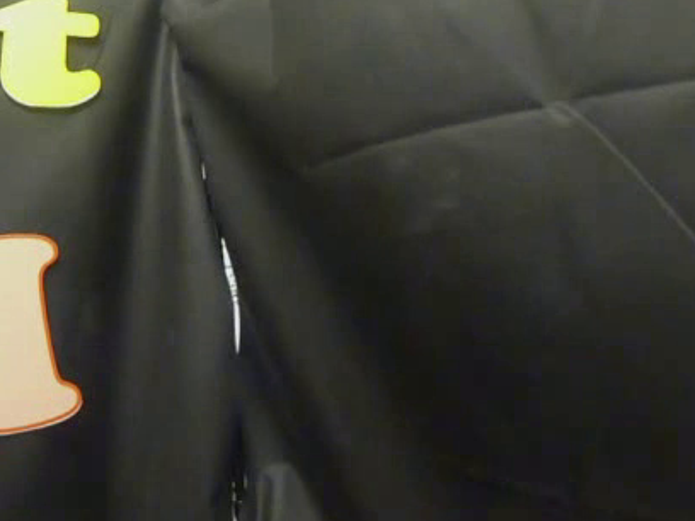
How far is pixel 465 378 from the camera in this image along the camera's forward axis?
1.607 ft

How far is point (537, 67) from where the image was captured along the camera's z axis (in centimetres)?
45.4

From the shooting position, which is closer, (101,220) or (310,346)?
(310,346)

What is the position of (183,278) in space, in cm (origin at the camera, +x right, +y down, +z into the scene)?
(-21.8, 2.6, 71.4)

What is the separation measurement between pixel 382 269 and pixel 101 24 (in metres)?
0.671

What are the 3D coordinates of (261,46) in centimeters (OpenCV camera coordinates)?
(-9.0, -32.0, 67.7)

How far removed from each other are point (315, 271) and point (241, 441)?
0.289m

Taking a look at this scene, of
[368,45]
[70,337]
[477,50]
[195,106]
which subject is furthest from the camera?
[195,106]

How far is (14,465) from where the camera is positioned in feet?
1.825

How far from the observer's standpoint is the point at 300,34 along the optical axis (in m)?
0.635

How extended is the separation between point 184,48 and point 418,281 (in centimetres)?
57.1

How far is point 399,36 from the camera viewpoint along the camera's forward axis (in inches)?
21.49

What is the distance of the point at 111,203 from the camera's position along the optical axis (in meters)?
0.731

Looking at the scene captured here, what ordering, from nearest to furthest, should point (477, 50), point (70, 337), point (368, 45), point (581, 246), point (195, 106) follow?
1. point (581, 246)
2. point (477, 50)
3. point (368, 45)
4. point (70, 337)
5. point (195, 106)

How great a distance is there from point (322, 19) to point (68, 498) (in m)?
0.778

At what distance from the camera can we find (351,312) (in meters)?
0.580

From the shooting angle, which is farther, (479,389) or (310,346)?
(310,346)

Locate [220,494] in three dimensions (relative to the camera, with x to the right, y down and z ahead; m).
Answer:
(-0.157, 0.356, 0.665)

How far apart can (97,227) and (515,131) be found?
1.823ft

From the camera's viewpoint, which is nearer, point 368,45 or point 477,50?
point 477,50

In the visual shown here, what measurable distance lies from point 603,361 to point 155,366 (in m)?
0.555

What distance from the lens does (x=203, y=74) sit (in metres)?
0.754

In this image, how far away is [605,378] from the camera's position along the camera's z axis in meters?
0.406
